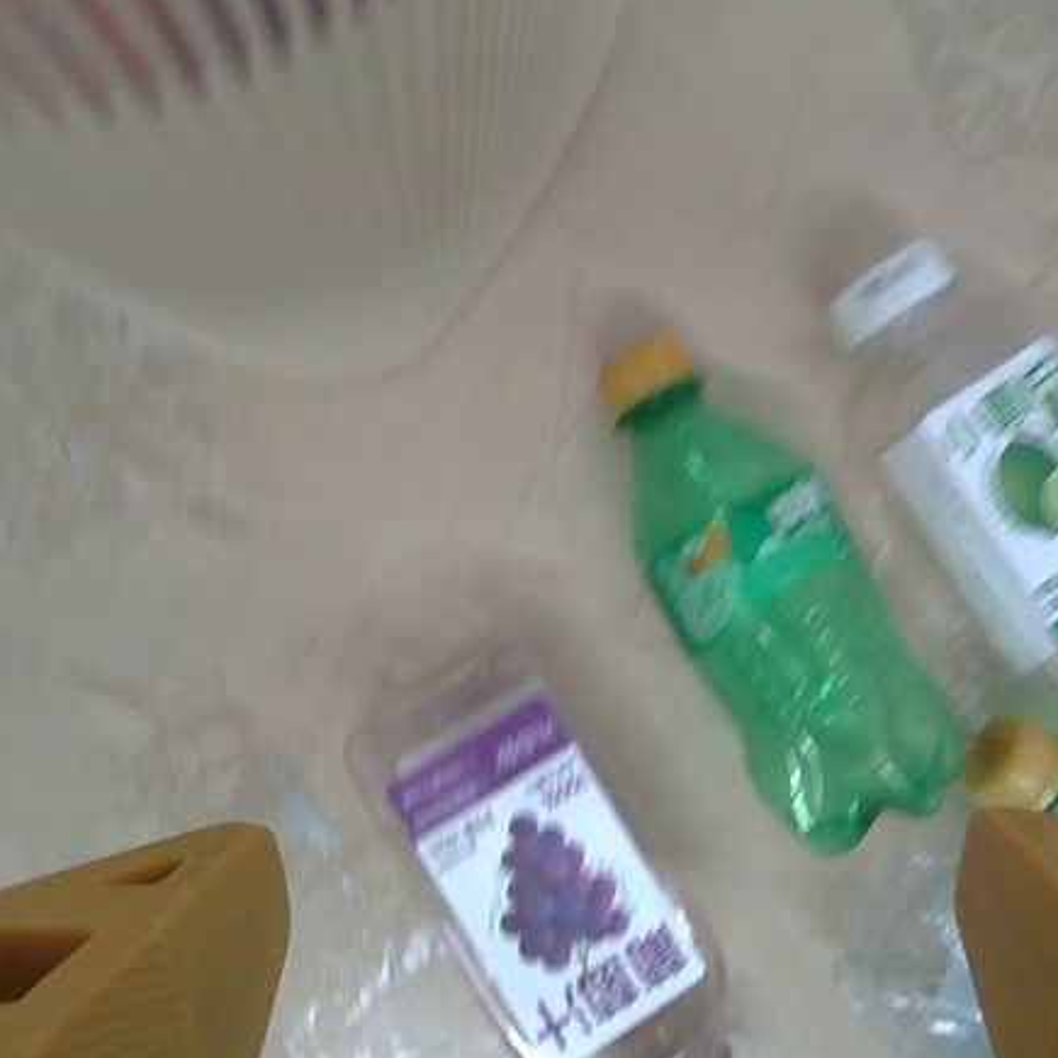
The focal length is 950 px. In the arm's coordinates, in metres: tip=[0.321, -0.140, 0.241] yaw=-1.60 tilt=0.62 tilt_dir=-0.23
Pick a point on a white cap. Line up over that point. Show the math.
White cap: at (920, 271)
Spot straight below the gripper: (522, 729)
Offset right in the picture ≈ 0.121 m
Offset up in the picture ≈ 0.141 m
Picture right, in the arm's axes = (cos(yaw), sin(yaw)) = (cos(-1.60), sin(-1.60)) = (-0.029, -1.000)
Picture up, in the arm's axes = (-sin(yaw), cos(yaw)) = (1.000, -0.029)
Move = offset right * picture right + offset up * picture up = 0.121 * (-0.029, -1.000) + 0.141 * (1.000, -0.029) = (0.137, -0.125) m
Target = tip + move = (0.321, -0.140) + (0.137, -0.125) = (0.458, -0.265) m
Length of the move = sqrt(0.137^2 + (-0.125)^2) = 0.185 m
Lined up already (within 0.02 m)? 0.185 >= 0.02, so no
